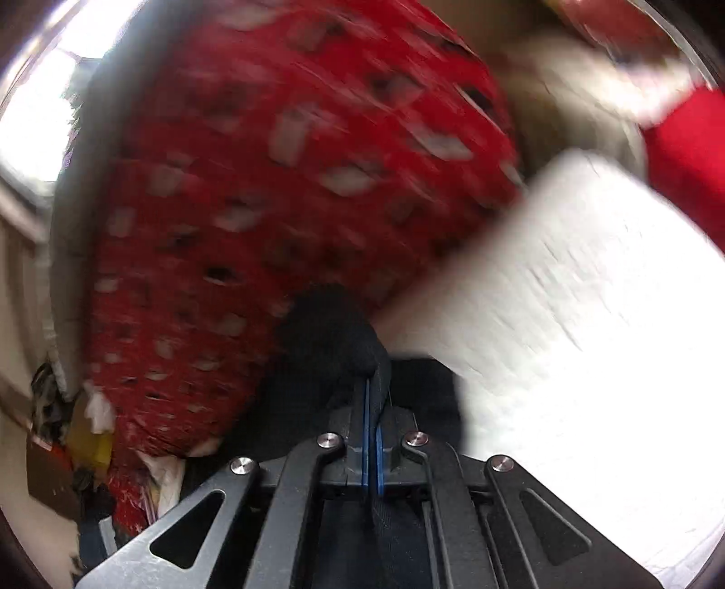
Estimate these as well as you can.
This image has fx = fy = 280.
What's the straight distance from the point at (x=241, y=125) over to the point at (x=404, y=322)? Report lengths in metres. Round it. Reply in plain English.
As the crow flies, the point at (x=241, y=125) to the point at (x=404, y=322) is 0.22 m.

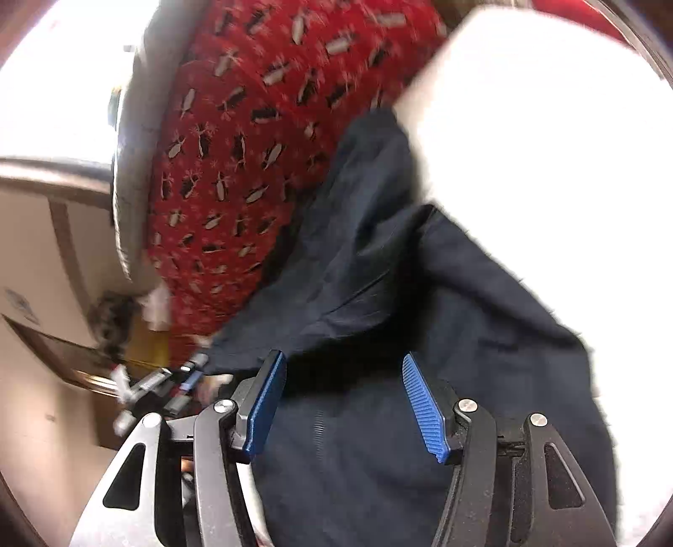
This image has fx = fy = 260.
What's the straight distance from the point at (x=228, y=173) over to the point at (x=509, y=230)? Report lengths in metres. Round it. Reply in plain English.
As the crow flies, the point at (x=228, y=173) to the point at (x=509, y=230) is 0.39 m.

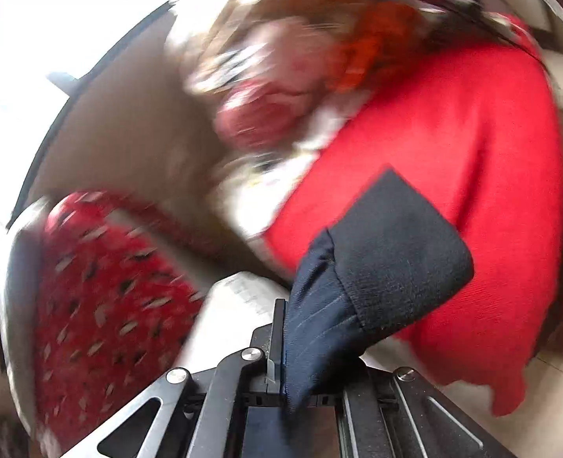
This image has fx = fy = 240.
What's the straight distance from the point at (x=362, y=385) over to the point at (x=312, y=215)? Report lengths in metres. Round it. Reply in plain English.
As the crow flies, the point at (x=362, y=385) to the point at (x=312, y=215) is 0.21 m.

